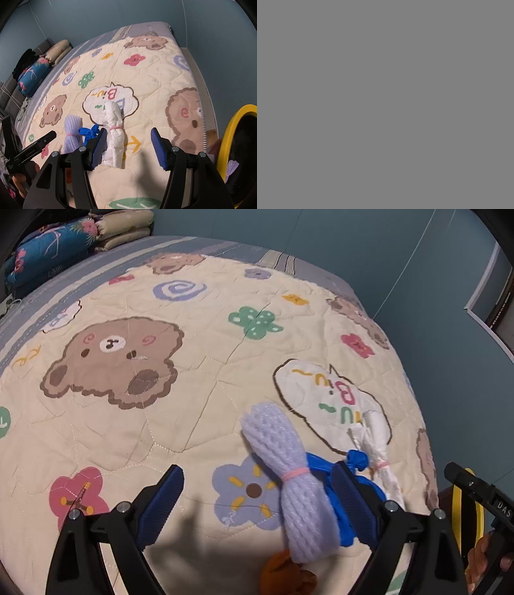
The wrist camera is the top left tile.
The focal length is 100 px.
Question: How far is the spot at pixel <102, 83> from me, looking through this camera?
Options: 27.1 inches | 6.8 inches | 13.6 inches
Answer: 13.6 inches

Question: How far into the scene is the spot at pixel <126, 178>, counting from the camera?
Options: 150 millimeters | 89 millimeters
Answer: 150 millimeters

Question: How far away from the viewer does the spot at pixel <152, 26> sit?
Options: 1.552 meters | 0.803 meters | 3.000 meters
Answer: 0.803 meters

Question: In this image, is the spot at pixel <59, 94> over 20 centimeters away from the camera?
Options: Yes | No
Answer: Yes

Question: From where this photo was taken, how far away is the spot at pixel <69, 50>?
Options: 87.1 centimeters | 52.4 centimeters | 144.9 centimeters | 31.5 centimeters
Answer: 144.9 centimeters

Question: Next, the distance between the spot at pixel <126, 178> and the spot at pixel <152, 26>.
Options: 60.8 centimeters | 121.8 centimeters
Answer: 121.8 centimeters

